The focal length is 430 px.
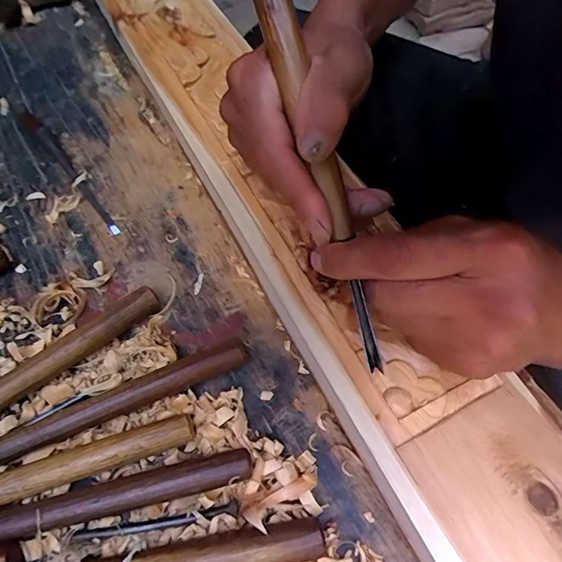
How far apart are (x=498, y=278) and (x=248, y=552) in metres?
0.169

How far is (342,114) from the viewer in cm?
19.9

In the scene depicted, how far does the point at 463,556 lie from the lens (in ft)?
0.624

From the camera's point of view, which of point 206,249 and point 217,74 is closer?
point 206,249

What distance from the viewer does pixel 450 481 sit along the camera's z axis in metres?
0.209

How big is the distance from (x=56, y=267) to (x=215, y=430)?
156 millimetres

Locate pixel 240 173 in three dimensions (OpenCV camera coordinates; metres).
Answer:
(-0.028, -0.076, 0.303)

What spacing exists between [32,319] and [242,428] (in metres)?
0.150

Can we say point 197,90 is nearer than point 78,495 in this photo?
No

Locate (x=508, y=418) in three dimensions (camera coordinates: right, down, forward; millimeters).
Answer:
(122, 73, 229)

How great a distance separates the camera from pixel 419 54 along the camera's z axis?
455 mm

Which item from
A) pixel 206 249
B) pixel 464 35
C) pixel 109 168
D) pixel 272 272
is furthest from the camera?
pixel 464 35

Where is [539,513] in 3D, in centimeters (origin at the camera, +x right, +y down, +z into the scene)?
(12.2, 11.0, 20.3)

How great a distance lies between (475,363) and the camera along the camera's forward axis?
8.06 inches

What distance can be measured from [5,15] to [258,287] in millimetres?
395

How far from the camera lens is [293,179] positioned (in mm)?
206

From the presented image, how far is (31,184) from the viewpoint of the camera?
0.325 meters

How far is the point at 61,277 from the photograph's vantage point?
0.939 feet

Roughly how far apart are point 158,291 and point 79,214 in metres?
0.092

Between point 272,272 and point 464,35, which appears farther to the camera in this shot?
point 464,35

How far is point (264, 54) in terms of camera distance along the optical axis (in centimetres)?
21.9

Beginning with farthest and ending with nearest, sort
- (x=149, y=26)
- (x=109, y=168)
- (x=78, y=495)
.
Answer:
(x=149, y=26) → (x=109, y=168) → (x=78, y=495)

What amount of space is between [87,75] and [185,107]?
0.411 ft
